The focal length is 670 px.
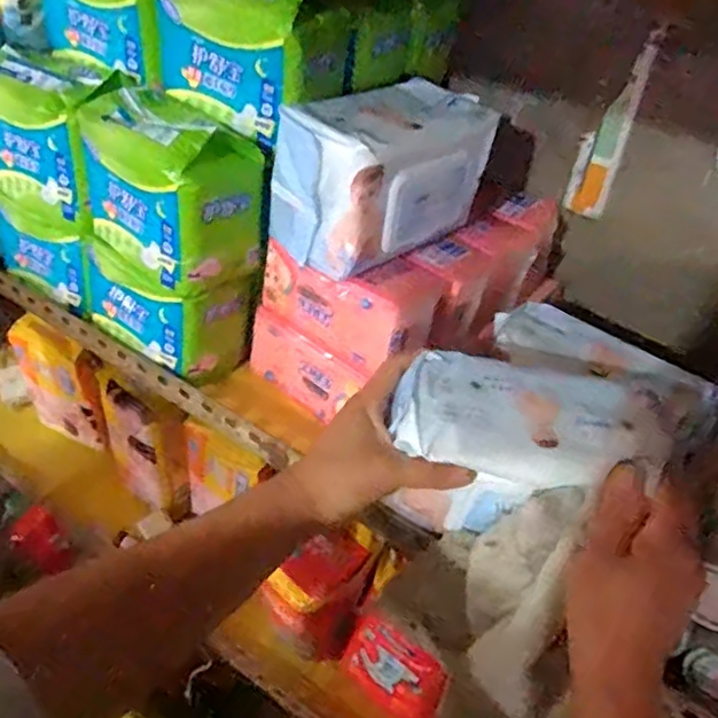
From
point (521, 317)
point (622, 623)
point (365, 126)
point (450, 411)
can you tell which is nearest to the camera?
point (622, 623)

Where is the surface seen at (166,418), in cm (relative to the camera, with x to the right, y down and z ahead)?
(-23.4, 7.2, 81.8)

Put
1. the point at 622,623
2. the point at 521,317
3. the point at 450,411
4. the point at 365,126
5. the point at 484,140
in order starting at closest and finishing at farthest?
the point at 622,623 < the point at 450,411 < the point at 365,126 < the point at 484,140 < the point at 521,317

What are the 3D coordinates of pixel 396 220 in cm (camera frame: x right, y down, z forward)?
(2.6, -9.7, 47.0)

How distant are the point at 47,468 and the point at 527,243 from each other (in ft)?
2.767

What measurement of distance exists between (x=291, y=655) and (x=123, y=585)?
51.4 cm

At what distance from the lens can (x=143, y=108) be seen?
50.1cm

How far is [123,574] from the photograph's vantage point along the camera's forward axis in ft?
1.163

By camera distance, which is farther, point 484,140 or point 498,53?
point 498,53

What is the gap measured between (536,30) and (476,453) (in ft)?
1.229

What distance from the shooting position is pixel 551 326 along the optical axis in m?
0.566

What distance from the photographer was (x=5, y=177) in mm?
584

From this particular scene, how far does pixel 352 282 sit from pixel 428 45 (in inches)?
9.40

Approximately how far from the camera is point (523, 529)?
1.280ft

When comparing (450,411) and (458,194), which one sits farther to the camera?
(458,194)

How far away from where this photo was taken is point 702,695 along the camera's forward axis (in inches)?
15.45

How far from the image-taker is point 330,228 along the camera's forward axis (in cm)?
45.6

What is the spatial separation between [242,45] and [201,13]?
0.140 feet

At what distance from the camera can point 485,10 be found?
1.829ft

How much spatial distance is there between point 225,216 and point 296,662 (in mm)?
574

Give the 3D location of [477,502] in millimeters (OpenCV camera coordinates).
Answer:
(73, 88, 412)

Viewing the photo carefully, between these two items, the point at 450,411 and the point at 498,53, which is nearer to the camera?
the point at 450,411

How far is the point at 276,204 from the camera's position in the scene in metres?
0.480
